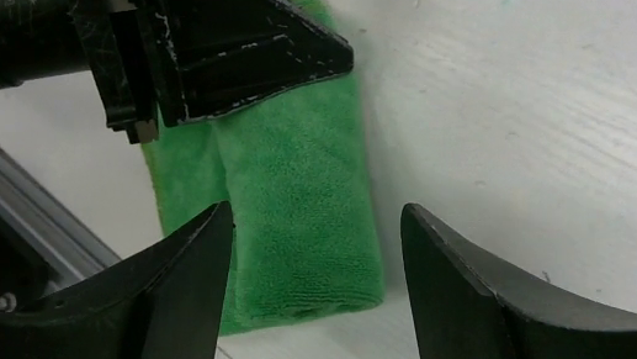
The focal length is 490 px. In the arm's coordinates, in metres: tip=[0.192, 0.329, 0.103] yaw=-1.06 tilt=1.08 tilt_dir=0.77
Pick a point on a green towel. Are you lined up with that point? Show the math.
Green towel: pixel (298, 186)
Going straight down, the gripper lands at: (372, 217)
Offset right in the image ≈ -0.025 m
Offset up in the image ≈ 0.013 m
Image right, in the arm's axes = (cos(yaw), sin(yaw)) = (cos(-1.06), sin(-1.06)) = (0.489, -0.872)
Image up, in the arm's axes = (-sin(yaw), cos(yaw)) = (0.872, 0.489)
Move = offset right * image right + offset up * image up = -0.025 * (0.489, -0.872) + 0.013 * (0.872, 0.489) = (-0.001, 0.028) m
Target = tip + move = (0.192, 0.329) + (-0.001, 0.028) = (0.191, 0.357) m
Distance to move = sqrt((-0.001)^2 + 0.028^2) = 0.028 m
Lined up (within 0.02 m)? 0.028 >= 0.02, so no
